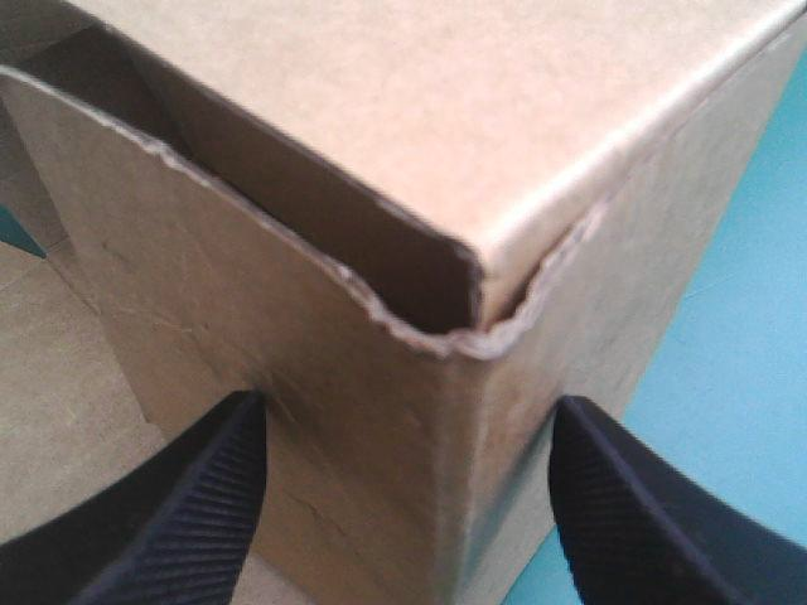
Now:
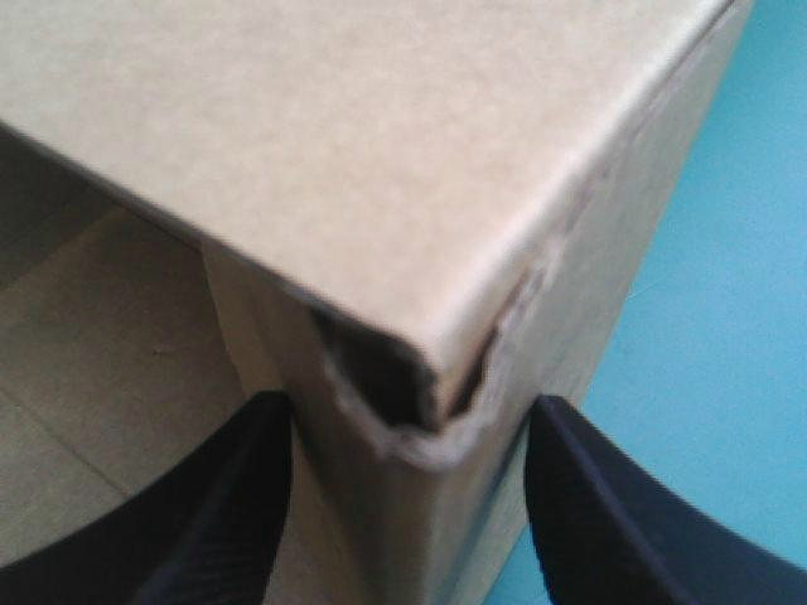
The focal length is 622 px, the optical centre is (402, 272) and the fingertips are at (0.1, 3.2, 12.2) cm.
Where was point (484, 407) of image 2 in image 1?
[526, 318]
